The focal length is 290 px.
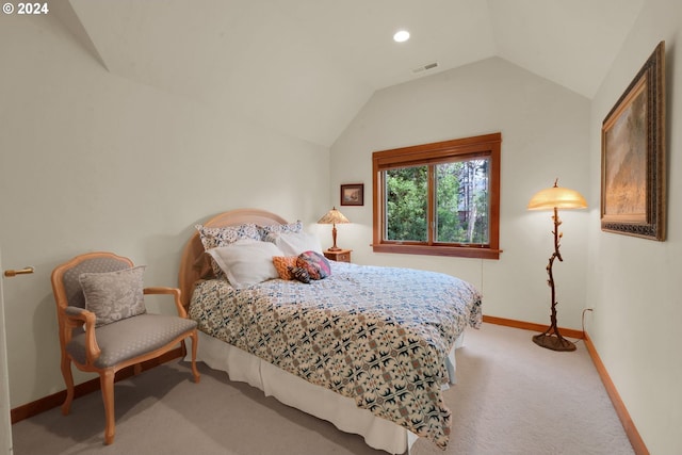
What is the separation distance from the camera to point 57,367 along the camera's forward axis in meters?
2.04

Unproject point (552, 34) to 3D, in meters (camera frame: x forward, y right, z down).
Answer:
(2.28, 1.64, -1.50)

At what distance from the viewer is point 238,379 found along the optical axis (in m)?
2.25

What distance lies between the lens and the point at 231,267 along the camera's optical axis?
8.15 ft

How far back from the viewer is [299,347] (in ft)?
5.94

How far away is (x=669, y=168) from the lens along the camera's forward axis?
1.28 meters

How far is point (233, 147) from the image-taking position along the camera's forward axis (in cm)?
326

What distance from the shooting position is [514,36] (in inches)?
107

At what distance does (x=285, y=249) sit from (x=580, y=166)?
3.11m

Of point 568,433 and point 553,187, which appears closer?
point 568,433

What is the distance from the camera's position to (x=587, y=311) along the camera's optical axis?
286 cm

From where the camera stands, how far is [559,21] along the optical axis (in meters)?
2.07

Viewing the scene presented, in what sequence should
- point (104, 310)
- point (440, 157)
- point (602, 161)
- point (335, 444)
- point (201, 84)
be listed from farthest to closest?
1. point (440, 157)
2. point (201, 84)
3. point (602, 161)
4. point (104, 310)
5. point (335, 444)

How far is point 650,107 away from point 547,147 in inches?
72.8

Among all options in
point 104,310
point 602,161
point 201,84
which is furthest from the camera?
point 201,84

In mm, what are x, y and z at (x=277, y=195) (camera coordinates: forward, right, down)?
(3824, -828, -417)

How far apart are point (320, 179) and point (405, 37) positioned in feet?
7.18

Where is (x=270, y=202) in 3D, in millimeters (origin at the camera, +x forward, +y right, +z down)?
(3721, -900, -311)

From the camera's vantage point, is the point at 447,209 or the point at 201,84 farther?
the point at 447,209

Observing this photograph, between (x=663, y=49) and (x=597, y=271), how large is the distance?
1.87 metres

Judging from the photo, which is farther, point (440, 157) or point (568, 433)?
point (440, 157)

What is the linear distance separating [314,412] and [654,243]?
2.04 meters

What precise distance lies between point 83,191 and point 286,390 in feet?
6.76
